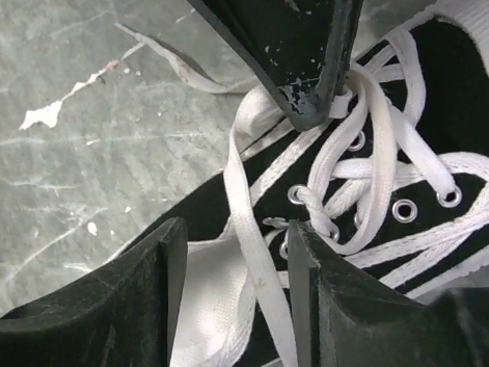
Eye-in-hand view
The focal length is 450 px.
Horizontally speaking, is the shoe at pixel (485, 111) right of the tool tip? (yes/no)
Yes
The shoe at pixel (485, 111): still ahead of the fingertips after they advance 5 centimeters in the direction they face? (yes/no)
No
